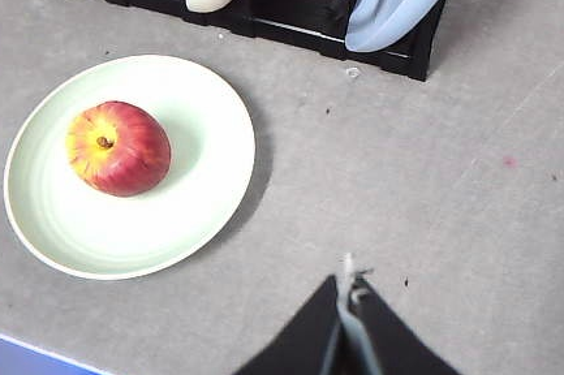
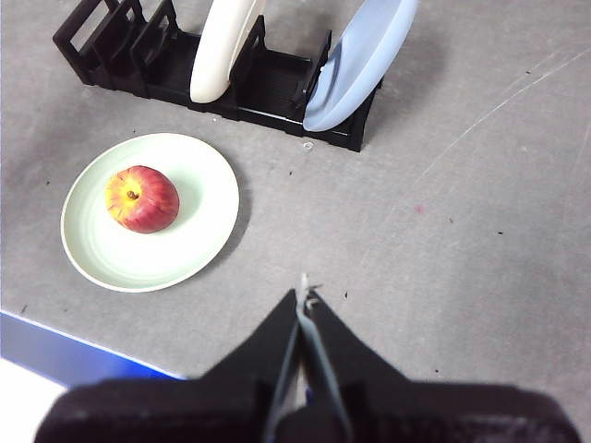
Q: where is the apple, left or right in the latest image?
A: left
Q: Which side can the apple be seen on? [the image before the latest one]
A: left
